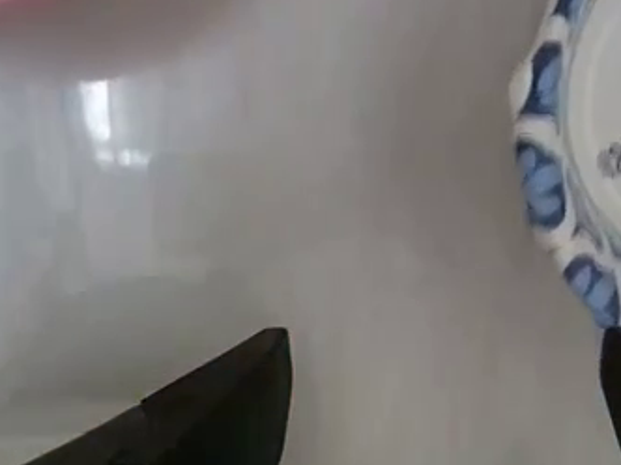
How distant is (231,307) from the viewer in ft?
0.745

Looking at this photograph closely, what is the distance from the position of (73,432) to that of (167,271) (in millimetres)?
69

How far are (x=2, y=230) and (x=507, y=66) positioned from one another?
183mm

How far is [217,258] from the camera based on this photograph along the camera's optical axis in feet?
0.732

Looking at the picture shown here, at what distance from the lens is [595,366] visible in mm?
240

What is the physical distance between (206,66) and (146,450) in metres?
0.164

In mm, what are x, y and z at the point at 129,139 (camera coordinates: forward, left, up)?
(213, 59, 31)

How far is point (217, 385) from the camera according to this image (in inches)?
3.28

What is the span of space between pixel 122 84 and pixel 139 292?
7.1 centimetres

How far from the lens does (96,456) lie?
65 mm

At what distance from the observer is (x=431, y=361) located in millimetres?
236

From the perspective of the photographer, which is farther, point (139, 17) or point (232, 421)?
point (139, 17)

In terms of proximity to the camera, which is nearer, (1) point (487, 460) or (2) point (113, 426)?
(2) point (113, 426)

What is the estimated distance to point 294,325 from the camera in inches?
9.06

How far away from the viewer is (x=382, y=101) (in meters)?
0.215

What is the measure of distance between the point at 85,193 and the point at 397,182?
0.352 ft

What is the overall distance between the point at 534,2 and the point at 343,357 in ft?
0.488

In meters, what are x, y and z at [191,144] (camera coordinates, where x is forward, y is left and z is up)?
(0.214, 0.039, 0.030)

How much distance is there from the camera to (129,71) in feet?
0.683

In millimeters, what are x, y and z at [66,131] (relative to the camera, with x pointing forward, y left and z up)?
(211, 79, 33)
